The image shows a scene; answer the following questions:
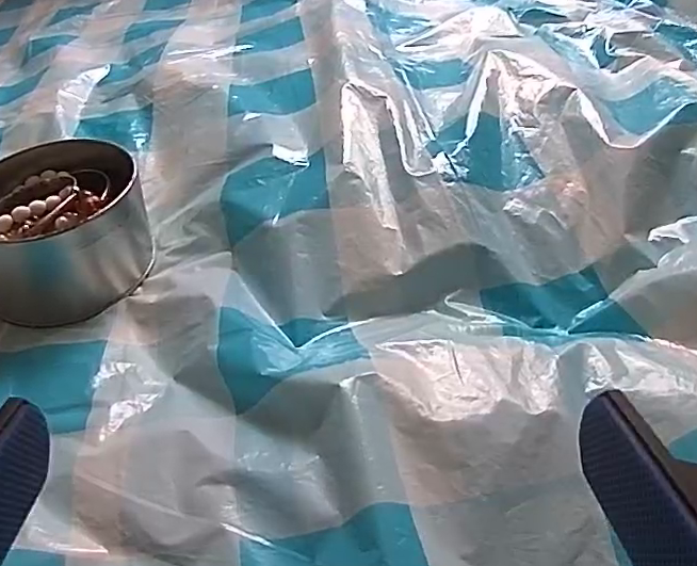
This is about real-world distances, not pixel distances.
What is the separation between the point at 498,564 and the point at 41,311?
0.738 ft

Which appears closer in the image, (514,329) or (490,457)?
(490,457)

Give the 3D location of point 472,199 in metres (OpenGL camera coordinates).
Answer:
(0.057, 0.038, -0.298)

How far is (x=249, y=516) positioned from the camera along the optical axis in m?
0.187

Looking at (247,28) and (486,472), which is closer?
(486,472)

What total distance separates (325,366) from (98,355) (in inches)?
4.07

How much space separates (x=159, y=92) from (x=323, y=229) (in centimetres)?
20.9

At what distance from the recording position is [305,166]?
330 mm

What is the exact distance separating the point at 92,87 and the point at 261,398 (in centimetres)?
34.6

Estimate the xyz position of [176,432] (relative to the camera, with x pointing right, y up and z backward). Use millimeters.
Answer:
(-59, -52, -217)

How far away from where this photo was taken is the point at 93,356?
0.258 meters

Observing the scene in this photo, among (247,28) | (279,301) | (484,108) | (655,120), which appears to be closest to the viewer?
(279,301)

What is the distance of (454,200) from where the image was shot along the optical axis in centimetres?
29.7

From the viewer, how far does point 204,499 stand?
193 mm

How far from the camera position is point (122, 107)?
1.416 feet

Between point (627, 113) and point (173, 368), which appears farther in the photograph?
point (627, 113)

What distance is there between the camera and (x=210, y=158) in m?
0.358

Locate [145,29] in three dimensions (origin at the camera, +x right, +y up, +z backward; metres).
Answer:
(-0.193, 0.240, -0.572)

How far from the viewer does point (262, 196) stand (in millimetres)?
317

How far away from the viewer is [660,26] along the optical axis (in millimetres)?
431

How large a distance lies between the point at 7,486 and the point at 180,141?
31.6 cm

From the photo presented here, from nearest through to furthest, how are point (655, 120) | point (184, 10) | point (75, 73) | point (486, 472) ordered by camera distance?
point (486, 472)
point (655, 120)
point (75, 73)
point (184, 10)

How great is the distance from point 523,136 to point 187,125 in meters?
0.203
